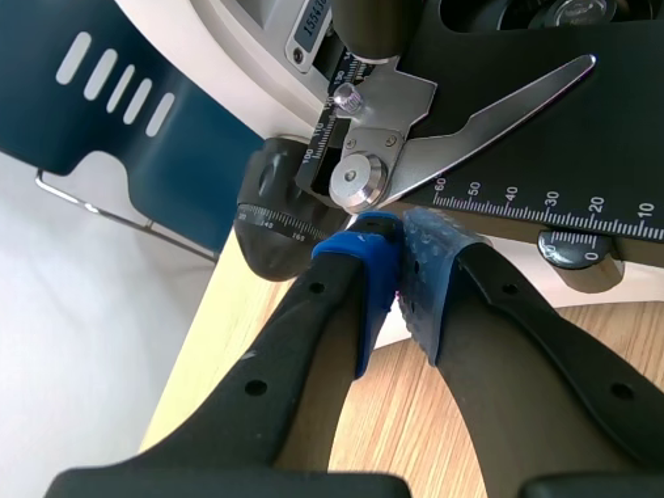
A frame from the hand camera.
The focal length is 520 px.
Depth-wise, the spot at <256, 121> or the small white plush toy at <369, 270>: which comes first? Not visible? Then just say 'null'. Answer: null
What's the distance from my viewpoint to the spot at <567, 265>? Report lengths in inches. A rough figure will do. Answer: 4 inches
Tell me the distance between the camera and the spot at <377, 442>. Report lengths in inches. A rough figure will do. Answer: 12 inches
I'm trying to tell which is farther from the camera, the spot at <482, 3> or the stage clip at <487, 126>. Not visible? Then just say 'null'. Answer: the spot at <482, 3>
